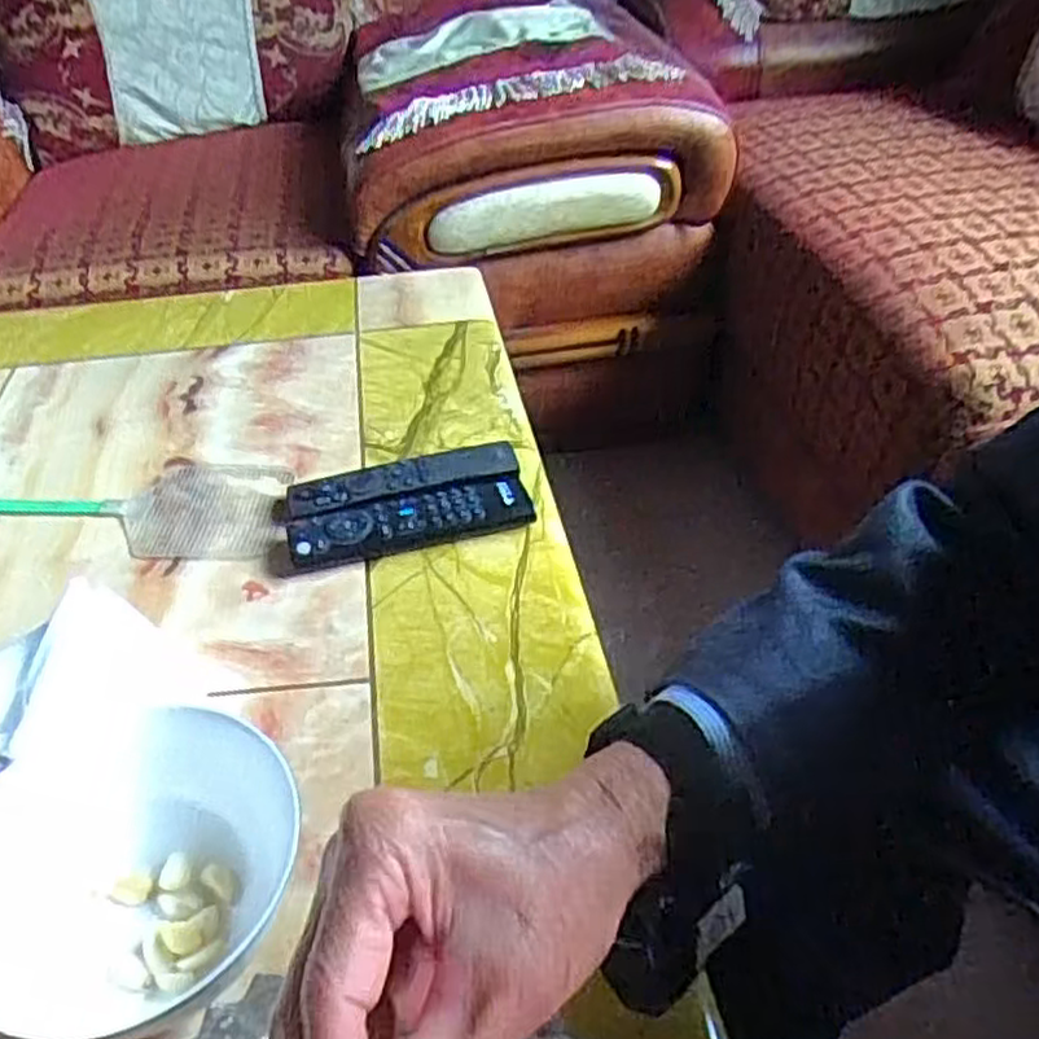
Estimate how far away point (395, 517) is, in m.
0.576
